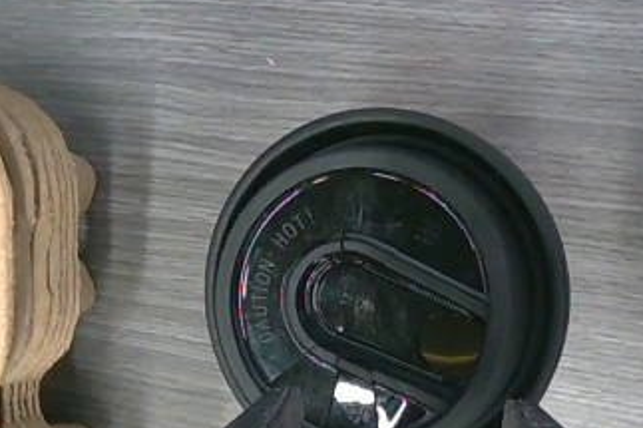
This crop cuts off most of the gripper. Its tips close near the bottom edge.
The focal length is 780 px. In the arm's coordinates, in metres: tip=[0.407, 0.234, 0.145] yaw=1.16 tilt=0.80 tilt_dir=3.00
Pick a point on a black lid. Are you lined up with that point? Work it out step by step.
Black lid: at (391, 275)
Going straight down, the gripper lands at: (426, 396)
Gap right in the image ≈ -0.008 m
Gap up in the image ≈ 0.026 m
Image right, in the arm's axes = (cos(yaw), sin(yaw)) = (cos(1.16), sin(1.16)) = (0.399, 0.917)
Image up, in the arm's axes = (-sin(yaw), cos(yaw)) = (-0.917, 0.399)
Move = gap right × image right + gap up × image up = -0.008 × (0.399, 0.917) + 0.026 × (-0.917, 0.399) = (-0.027, 0.003) m
Target = tip + move = (0.407, 0.234) + (-0.027, 0.003) = (0.380, 0.237) m
Distance to move = √((-0.027)² + 0.003²) = 0.027 m
Lined up (within 0.02 m)? 0.027 ≥ 0.02, so no
